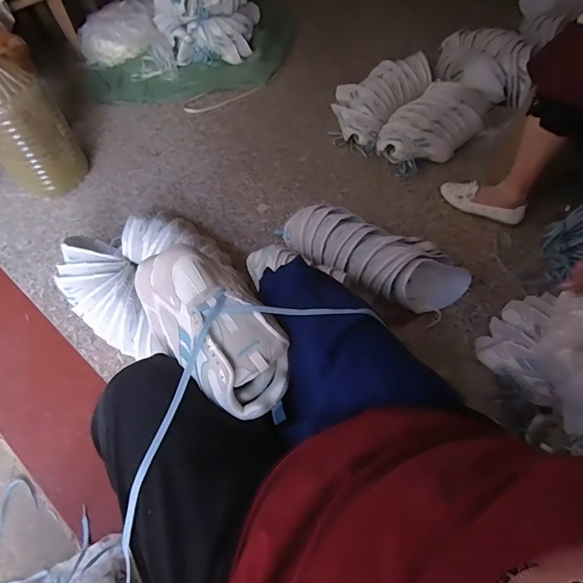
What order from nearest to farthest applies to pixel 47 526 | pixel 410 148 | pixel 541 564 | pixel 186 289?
pixel 541 564 < pixel 186 289 < pixel 47 526 < pixel 410 148

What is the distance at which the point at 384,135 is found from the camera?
119.9cm

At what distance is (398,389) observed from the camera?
16.87 inches

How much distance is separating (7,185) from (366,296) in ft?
3.630

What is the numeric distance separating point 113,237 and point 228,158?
0.444 m

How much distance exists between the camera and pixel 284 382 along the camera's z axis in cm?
46.4

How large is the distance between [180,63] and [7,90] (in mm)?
728

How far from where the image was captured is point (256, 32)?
1586 mm

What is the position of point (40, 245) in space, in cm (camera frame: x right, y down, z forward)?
(-68.5, -12.7, 105.9)

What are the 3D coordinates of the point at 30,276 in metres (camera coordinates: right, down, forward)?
(-0.678, -0.038, 1.007)

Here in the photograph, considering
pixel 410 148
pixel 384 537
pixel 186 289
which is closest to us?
pixel 384 537

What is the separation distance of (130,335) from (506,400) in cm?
82.9

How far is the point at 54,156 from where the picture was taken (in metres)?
1.065

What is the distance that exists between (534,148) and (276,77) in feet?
3.109

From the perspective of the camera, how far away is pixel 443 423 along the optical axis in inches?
14.75

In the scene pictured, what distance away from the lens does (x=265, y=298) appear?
1.659 ft

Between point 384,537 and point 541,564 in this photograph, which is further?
point 384,537

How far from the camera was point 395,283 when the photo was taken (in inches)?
36.73

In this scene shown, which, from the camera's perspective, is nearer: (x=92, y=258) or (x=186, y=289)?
(x=186, y=289)

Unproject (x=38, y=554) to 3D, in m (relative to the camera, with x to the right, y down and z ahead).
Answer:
(-0.477, 0.496, 0.731)

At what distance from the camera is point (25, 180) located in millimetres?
1101

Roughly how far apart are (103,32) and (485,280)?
1.539 metres

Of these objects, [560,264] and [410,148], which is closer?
[560,264]
